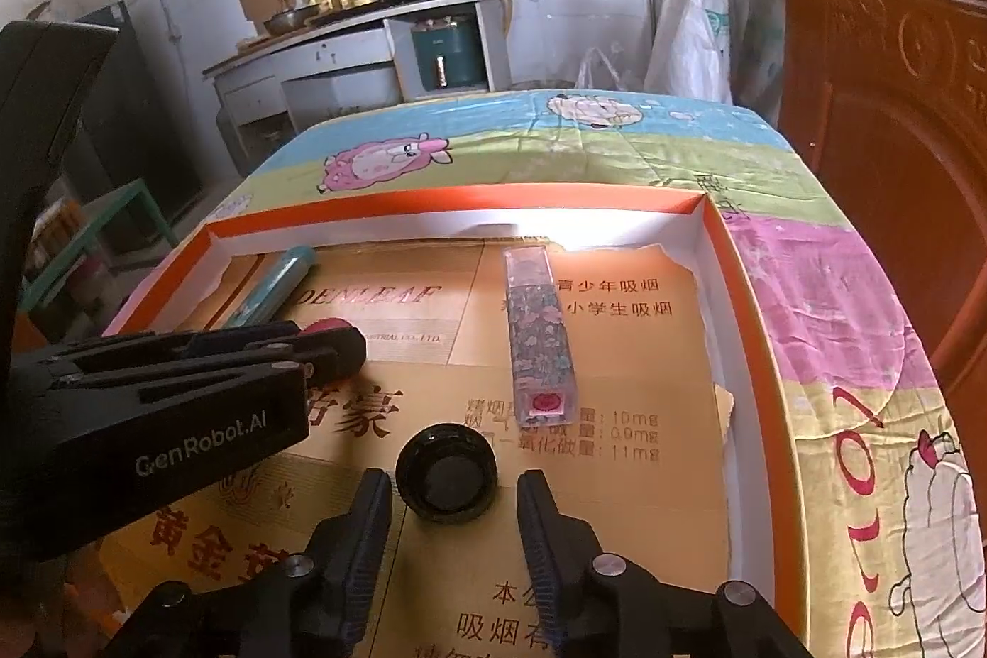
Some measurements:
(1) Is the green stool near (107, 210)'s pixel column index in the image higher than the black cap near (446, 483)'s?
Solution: no
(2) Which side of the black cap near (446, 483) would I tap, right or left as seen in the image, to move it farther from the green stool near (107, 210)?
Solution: left
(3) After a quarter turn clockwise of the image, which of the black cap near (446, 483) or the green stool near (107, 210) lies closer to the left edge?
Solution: the black cap
